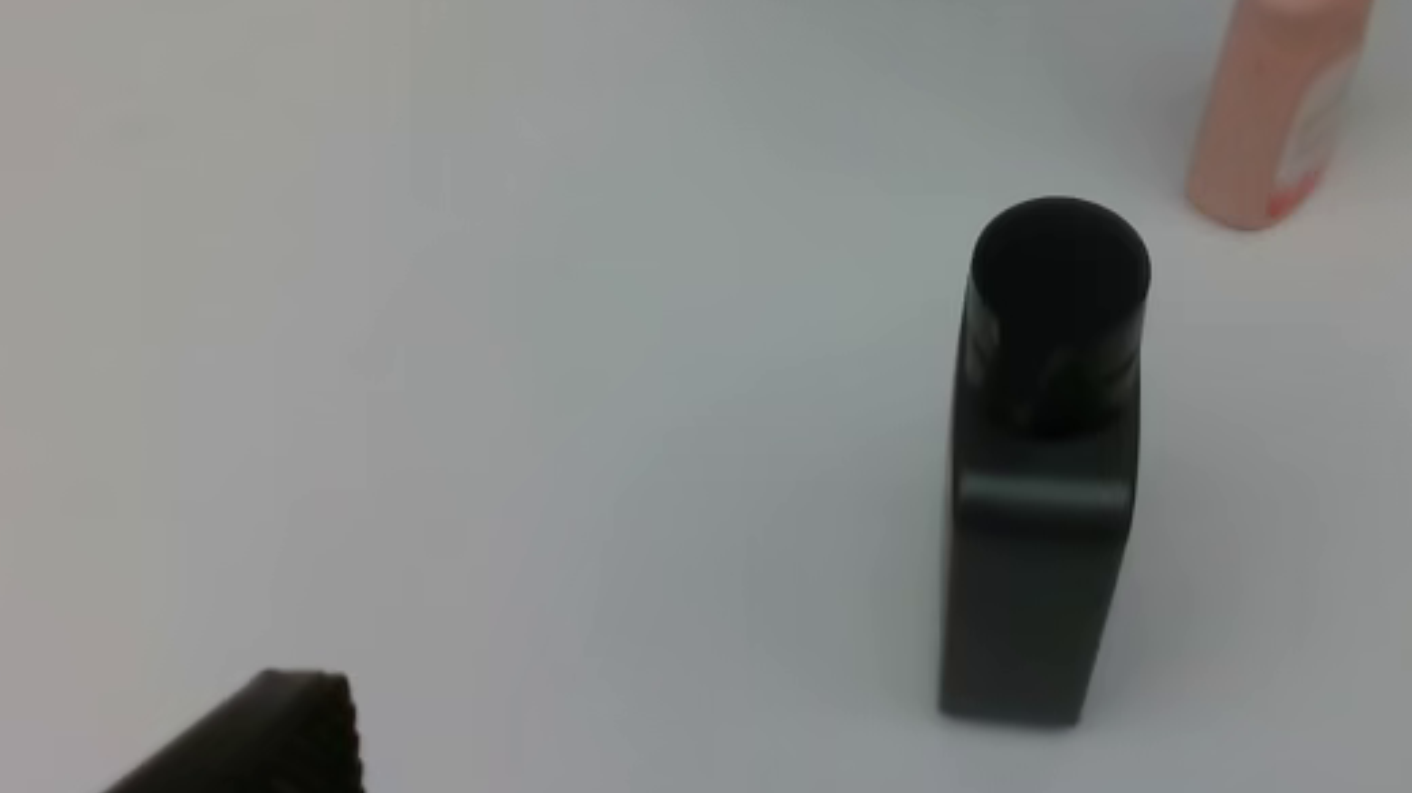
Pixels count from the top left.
**What's the actual width across the pump bottle at column 1044, row 465 in centimeters?**
My estimate is 3.3 cm.

**How long would a straight line from the pump bottle at column 1044, row 465 to the pink bottle at column 1296, row 42 be in centimeters?**
I'd say 16.0 cm.

**In this image, which is closer: the pink bottle at column 1296, row 42 or the pump bottle at column 1044, row 465?**
The pump bottle is closer to the camera.

